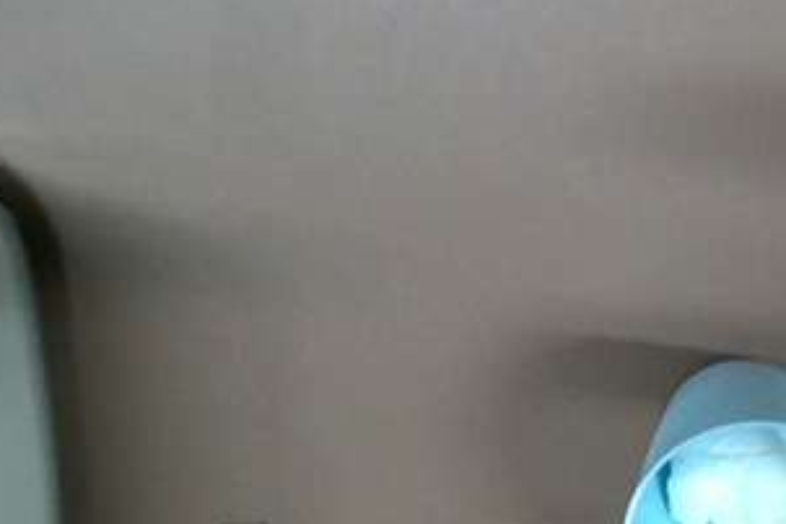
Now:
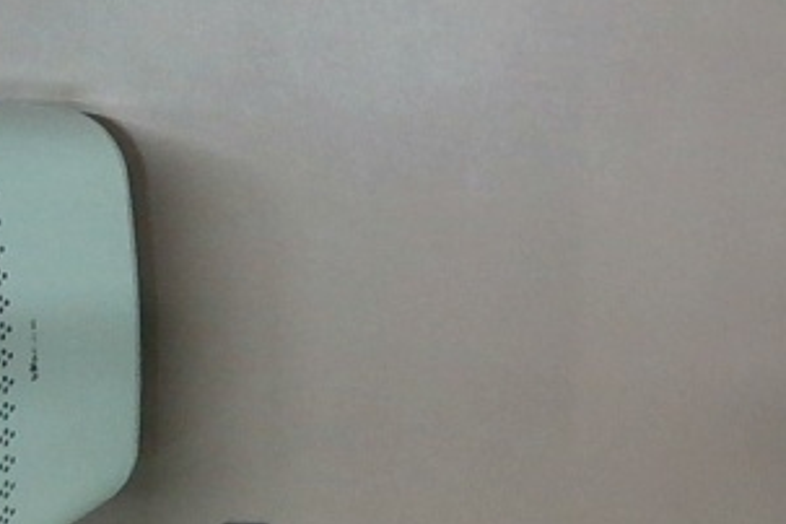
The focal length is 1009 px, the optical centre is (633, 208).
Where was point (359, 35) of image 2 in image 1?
[431, 29]
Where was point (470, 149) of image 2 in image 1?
[622, 241]
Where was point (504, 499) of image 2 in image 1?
out of view
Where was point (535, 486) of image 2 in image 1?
out of view
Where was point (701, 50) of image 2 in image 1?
out of view
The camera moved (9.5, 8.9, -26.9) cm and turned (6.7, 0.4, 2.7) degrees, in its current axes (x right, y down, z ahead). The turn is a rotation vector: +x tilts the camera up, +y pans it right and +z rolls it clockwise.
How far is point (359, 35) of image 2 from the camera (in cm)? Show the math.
Match in image 1: (431, 29)
Lens distortion: small
Without the rotation = (431, 29) rotated by (-6.7, -0.4, -2.7) degrees = (421, 158)
Disparity in y = 158 - 35 = 123 px
Pixels from centre = 158 - 208 = -50 px
Depth = (focal length · move down - pixels from centre · move ahead) / disparity = (1009 · 8.9 - (-50) · (-26.9)) / 123 = (8980.1 - 1345) / 123 = 7635.1 / 123 = 62.1 cm
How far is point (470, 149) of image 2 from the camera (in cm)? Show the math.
Match in image 1: (622, 241)
Lens distortion: small
Without the rotation = (622, 241) rotated by (-6.7, -0.4, -2.7) degrees = (619, 361)
Disparity in y = 361 - 149 = 212 px
Pixels from centre = 361 - 208 = 153 px
Depth = (focal length · move down - pixels from centre · move ahead) / disparity = (1009 · 8.9 - 153 · (-26.9)) / 212 = (8980.1 - (-4115.7)) / 212 = 13095.8 / 212 = 61.8 cm
